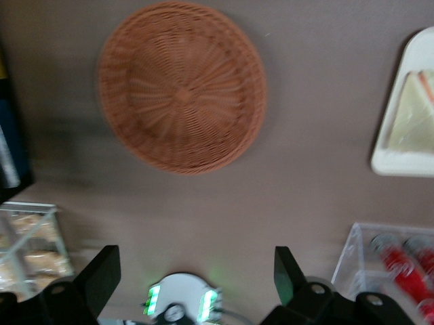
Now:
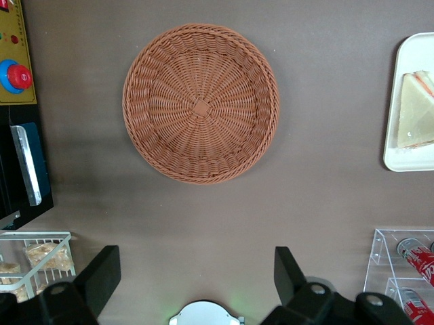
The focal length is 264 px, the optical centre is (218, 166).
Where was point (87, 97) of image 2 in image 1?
[61, 73]
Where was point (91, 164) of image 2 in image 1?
[71, 143]
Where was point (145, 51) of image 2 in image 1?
[119, 29]
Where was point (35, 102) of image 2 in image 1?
[5, 76]
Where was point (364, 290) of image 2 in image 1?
[334, 277]
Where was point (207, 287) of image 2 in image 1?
[187, 262]
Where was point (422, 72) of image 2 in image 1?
[428, 72]
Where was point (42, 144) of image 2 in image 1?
[17, 120]
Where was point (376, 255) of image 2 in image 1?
[350, 247]
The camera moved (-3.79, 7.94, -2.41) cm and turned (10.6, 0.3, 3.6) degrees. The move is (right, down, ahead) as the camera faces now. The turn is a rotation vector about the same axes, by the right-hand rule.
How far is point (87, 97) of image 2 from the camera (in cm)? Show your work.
Match in image 1: (61, 73)
Lens distortion: small
Corrected for the turn = (61, 73) rotated by (-10.6, -0.3, -3.6) degrees = (62, 134)
Disparity in y = 134 − 97 = 37 px
Pixels from centre = 134 − 166 = -32 px
Depth = (focal length × move down − pixels from centre × move ahead) ÷ disparity = (264 × 7.94 − (-32) × (-2.41)) ÷ 37 = (2096.16 − 77.12) ÷ 37 = 2019.04 ÷ 37 = 54.6 cm
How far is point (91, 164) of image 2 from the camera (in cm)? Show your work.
Match in image 1: (71, 143)
Lens distortion: small
Corrected for the turn = (71, 143) rotated by (-10.6, -0.3, -3.6) degrees = (69, 201)
Disparity in y = 201 − 164 = 37 px
Pixels from centre = 201 − 166 = 35 px
Depth = (focal length × move down − pixels from centre × move ahead) ÷ disparity = (264 × 7.94 − 35 × (-2.41)) ÷ 37 = (2096.16 − (-84.35)) ÷ 37 = 2180.51 ÷ 37 = 58.9 cm
